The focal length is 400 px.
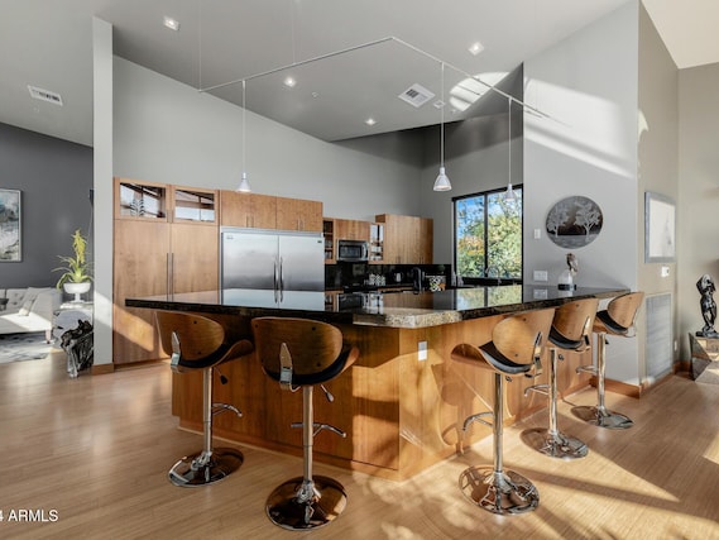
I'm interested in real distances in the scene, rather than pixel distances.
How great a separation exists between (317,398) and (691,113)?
536 cm

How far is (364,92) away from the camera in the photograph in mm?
5258

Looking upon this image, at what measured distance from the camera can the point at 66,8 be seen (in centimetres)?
409

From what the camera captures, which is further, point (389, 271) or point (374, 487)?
point (389, 271)

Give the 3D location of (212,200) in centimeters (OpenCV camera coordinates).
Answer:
(-190, -90, 529)

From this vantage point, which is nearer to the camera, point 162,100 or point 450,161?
point 162,100

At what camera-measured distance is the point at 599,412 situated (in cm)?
308

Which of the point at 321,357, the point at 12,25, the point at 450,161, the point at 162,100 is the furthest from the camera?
the point at 450,161

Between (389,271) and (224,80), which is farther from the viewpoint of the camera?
(389,271)

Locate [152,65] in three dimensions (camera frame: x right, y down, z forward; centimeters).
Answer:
(-257, -255, 509)

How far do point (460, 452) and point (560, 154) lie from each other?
3.24 meters

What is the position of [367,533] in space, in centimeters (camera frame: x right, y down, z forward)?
(4, 116, 177)

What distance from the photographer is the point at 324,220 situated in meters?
6.79

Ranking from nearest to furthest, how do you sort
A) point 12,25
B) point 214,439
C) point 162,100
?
point 214,439
point 12,25
point 162,100

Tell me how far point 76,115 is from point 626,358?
8390 millimetres

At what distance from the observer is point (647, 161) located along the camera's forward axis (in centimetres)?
385

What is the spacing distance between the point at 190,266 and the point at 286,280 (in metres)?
1.29

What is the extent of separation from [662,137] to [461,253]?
153 inches

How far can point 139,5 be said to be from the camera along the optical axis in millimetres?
4017

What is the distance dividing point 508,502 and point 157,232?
4531mm

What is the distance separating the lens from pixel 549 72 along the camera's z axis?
14.0 feet

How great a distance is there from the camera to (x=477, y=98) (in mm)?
5347

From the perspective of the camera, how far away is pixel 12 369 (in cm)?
472
